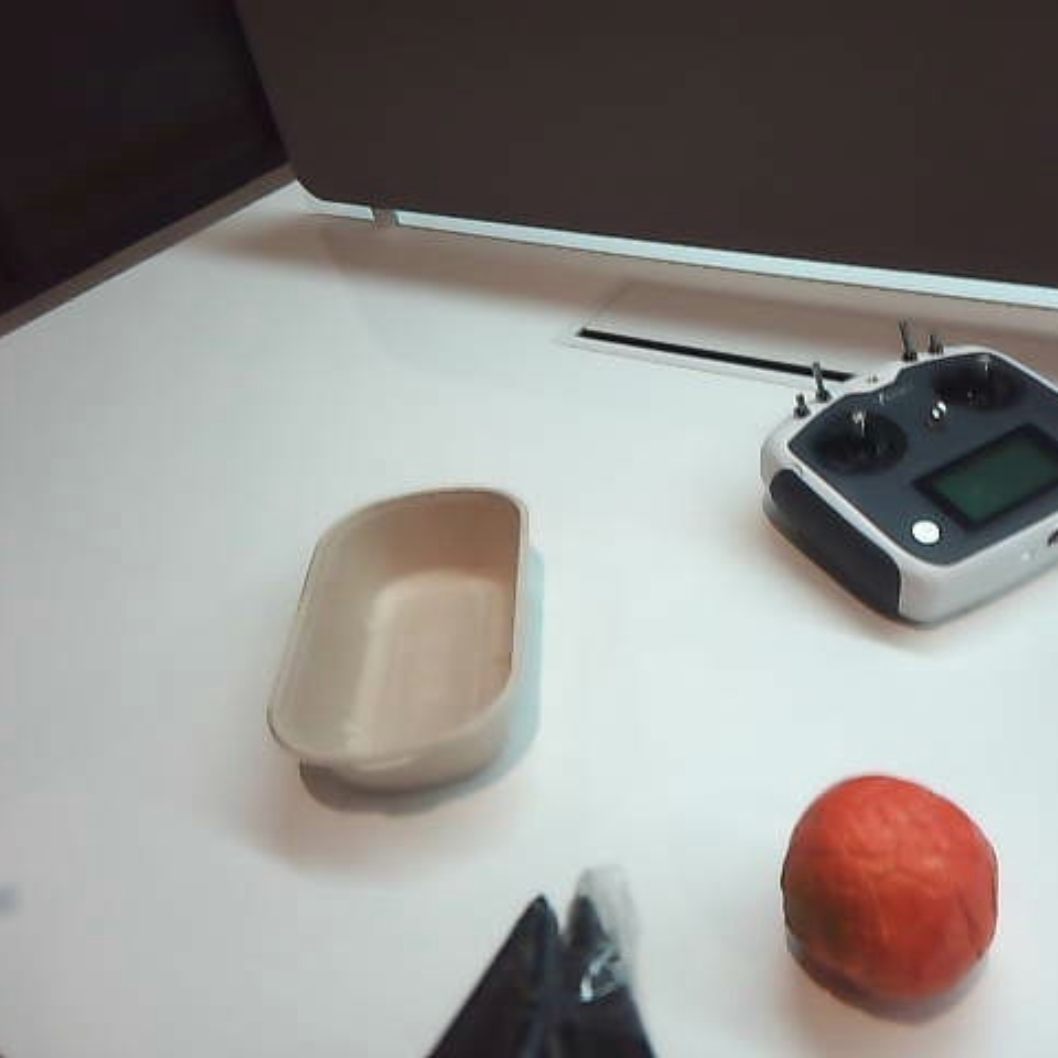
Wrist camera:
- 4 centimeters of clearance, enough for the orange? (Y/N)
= N
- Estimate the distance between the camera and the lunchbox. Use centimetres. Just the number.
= 54.1
